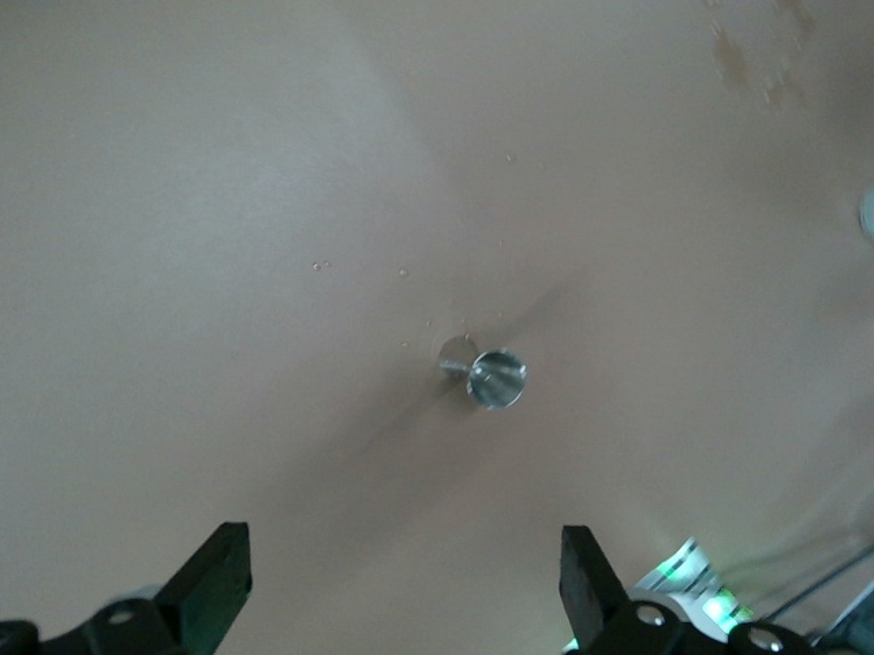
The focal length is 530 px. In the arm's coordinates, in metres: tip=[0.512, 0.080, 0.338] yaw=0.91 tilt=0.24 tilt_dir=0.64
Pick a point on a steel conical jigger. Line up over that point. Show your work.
Steel conical jigger: at (496, 374)
Where the gripper would land: (348, 347)
Offset right in the picture ≈ 0.141 m
Offset up in the picture ≈ -0.032 m
Picture right, in the arm's axes = (cos(yaw), sin(yaw)) = (cos(0.91), sin(0.91)) = (0.614, 0.790)
Picture up, in the arm's axes = (-sin(yaw), cos(yaw)) = (-0.790, 0.614)
Move = offset right · picture right + offset up · picture up = 0.141 · (0.614, 0.790) + (-0.032) · (-0.790, 0.614) = (0.112, 0.092) m
Target = tip + move = (0.512, 0.080) + (0.112, 0.092) = (0.624, 0.172) m
Length of the move = √(0.112² + 0.092²) = 0.145 m
Lined up to begin with (within 0.02 m)? 0.145 ≥ 0.02, so no
